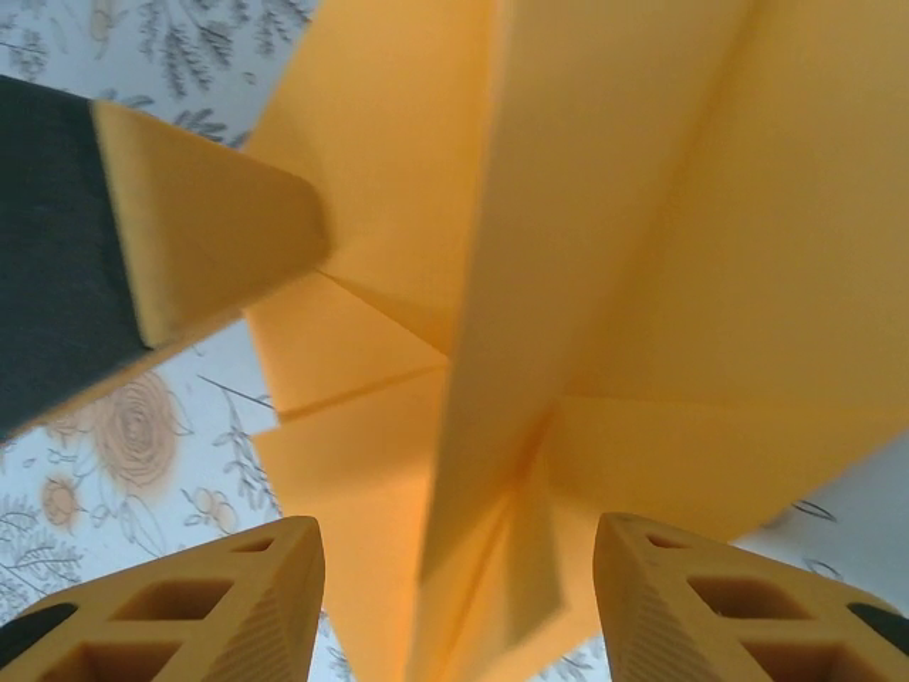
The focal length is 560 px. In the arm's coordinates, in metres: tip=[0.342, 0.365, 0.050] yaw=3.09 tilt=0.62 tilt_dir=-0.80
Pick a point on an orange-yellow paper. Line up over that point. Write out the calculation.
Orange-yellow paper: at (614, 284)
Where the gripper would land: (496, 514)
Gap right in the picture ≈ 0.021 m
Gap up in the picture ≈ 0.043 m
Picture right, in the arm's axes = (cos(yaw), sin(yaw)) = (cos(3.09), sin(3.09)) = (-0.999, 0.052)
Picture up, in the arm's axes = (-sin(yaw), cos(yaw)) = (-0.052, -0.999)
Move = gap right × picture right + gap up × picture up = 0.021 × (-0.999, 0.052) + 0.043 × (-0.052, -0.999) = (-0.023, -0.042) m
Goal = tip + move = (0.342, 0.365) + (-0.023, -0.042) = (0.319, 0.323) m
Length of the move = √((-0.023)² + (-0.042)²) = 0.048 m
Lined up before the move (within 0.02 m)? 0.048 ≥ 0.02, so no
